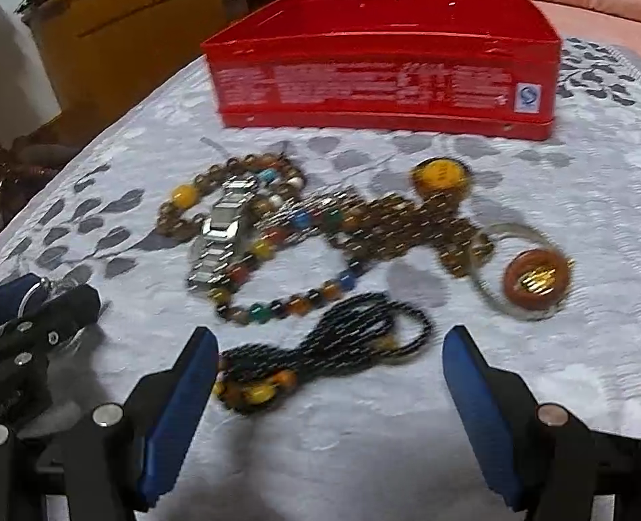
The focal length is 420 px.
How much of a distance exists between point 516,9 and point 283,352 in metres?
0.401

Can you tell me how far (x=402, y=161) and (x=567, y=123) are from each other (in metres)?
0.133

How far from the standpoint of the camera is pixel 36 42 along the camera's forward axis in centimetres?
133.9

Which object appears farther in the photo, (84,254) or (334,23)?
(334,23)

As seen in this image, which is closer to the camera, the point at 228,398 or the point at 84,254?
the point at 228,398

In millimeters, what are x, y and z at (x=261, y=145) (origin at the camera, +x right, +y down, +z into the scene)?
(-41, -78, 273)

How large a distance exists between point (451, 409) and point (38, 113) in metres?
2.047

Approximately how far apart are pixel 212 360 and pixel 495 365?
3.79 inches

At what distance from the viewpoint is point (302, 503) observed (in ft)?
0.366

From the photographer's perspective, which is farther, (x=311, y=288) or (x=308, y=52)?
(x=308, y=52)

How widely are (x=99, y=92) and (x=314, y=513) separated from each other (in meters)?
1.664

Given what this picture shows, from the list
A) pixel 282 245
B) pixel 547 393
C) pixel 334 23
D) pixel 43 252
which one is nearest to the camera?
pixel 547 393

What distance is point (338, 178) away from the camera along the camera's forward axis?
231mm

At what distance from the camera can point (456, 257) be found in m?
0.172

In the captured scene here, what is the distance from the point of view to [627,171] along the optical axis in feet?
0.653

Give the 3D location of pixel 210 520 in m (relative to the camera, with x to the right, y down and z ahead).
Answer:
(-0.035, 0.083, 0.109)

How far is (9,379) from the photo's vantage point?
0.097 m

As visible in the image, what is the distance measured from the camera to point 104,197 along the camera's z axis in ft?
0.849

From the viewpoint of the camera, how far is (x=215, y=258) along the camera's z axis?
0.186 metres

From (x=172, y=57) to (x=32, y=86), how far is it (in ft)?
2.274

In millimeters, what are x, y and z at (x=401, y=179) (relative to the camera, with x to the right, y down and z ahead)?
(44, -44, 222)

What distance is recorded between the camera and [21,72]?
1344 mm

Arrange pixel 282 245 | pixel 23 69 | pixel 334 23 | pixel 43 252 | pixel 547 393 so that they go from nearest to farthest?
pixel 547 393 < pixel 282 245 < pixel 43 252 < pixel 334 23 < pixel 23 69
